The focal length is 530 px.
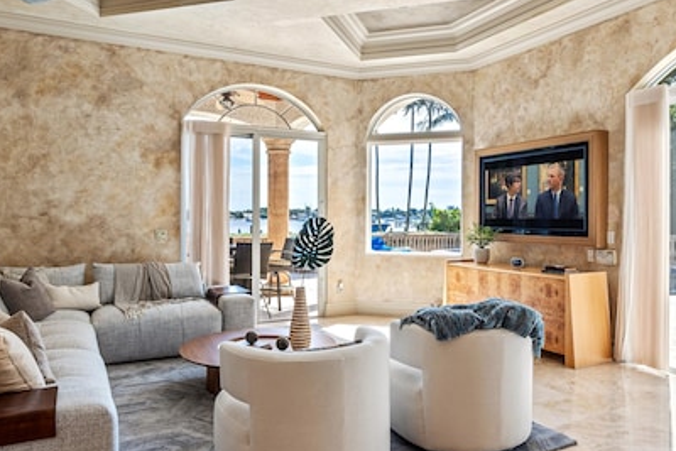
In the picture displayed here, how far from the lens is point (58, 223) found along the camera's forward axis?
536cm

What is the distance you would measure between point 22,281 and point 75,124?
166 cm

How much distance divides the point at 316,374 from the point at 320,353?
0.29ft

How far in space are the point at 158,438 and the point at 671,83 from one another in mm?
4783

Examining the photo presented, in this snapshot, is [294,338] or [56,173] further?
[56,173]

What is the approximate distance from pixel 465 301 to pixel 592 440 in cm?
270

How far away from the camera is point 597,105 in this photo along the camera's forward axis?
489 centimetres

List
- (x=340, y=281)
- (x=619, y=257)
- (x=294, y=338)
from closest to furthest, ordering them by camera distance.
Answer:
(x=294, y=338)
(x=619, y=257)
(x=340, y=281)

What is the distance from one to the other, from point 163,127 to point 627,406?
507 cm

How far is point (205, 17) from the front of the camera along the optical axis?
5.07 meters

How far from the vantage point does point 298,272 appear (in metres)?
6.96

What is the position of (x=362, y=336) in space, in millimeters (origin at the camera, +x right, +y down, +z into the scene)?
(126, 557, 2618)

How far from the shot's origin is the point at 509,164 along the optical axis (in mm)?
5691

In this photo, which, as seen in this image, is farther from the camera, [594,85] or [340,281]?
[340,281]

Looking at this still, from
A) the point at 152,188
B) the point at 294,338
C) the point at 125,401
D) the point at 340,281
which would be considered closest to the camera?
the point at 294,338

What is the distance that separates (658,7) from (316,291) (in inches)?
189

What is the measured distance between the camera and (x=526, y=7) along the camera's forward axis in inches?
200

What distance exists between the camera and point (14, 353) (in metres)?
2.45

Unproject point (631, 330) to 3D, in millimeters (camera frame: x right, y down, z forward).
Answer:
(2591, 925, 4536)

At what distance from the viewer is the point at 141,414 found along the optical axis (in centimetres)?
354

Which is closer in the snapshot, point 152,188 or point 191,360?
point 191,360

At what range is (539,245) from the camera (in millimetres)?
5492

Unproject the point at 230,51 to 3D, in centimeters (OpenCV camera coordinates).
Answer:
(-122, -199, 606)
